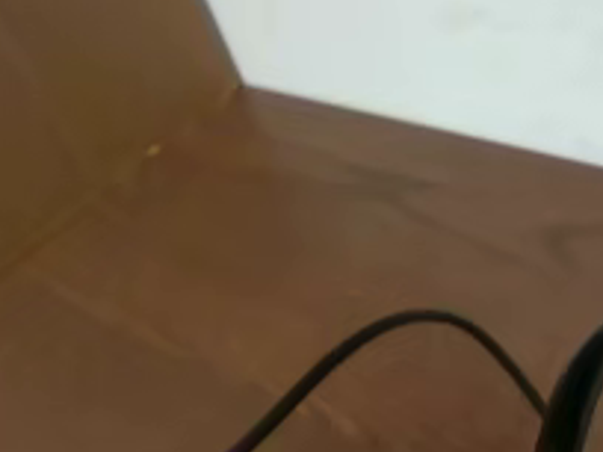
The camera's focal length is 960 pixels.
[request] I'm trying to tell which is farther from the camera, point (382, 279) or point (409, 143).
[reply] Point (409, 143).
[request] am i right that point (444, 134) is further from camera than point (131, 166)
[reply] No.
[request] If I'm looking through this camera, how far away is point (527, 237)? [millimeters]
[reply] 826 millimetres.
